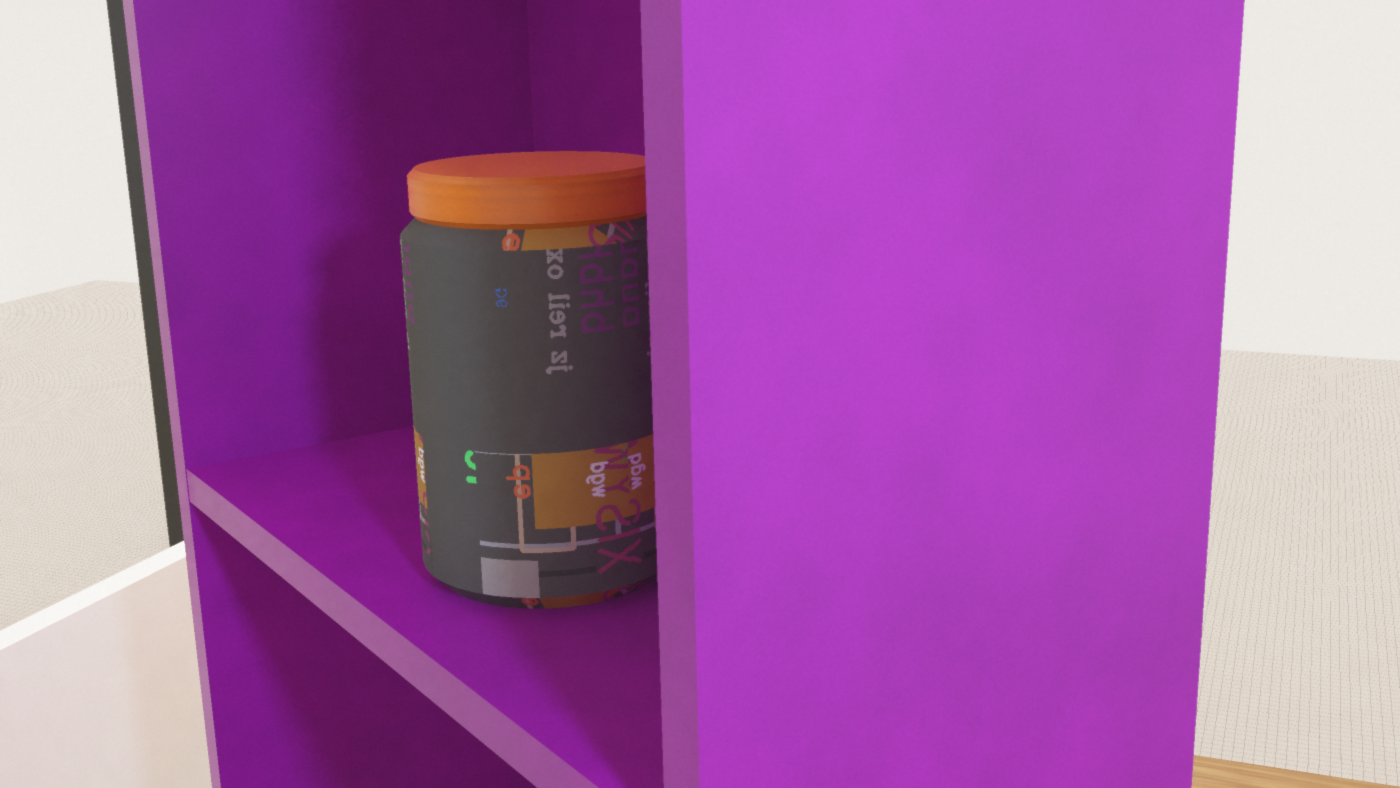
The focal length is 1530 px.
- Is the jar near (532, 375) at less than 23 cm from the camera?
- No
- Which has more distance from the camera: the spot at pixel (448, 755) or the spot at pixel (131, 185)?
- The spot at pixel (131, 185)
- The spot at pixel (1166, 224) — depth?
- Approx. 37.3 cm
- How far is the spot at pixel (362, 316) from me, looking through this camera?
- Approx. 64.6 cm
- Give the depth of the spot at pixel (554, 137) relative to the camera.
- Approx. 66.0 cm
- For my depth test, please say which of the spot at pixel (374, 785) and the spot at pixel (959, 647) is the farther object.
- The spot at pixel (374, 785)
